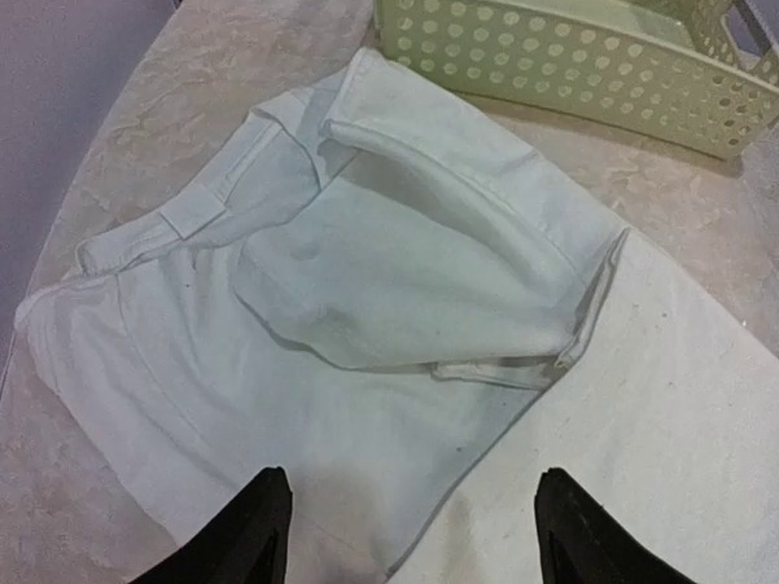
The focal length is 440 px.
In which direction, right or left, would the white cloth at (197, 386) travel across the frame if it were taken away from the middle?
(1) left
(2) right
1
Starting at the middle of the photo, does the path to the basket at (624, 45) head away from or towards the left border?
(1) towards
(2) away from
2
